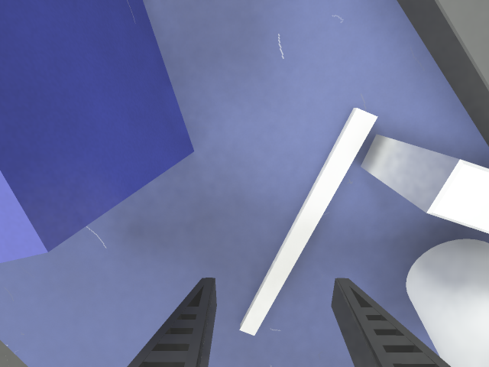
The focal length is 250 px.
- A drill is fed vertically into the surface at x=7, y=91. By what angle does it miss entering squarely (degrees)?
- ~90°
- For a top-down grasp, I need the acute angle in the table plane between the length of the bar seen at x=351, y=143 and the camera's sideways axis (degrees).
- ~68°
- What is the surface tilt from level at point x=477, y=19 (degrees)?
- ~0°
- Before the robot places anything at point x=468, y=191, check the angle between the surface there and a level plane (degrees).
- ~0°
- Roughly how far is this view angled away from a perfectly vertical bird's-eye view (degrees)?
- ~19°
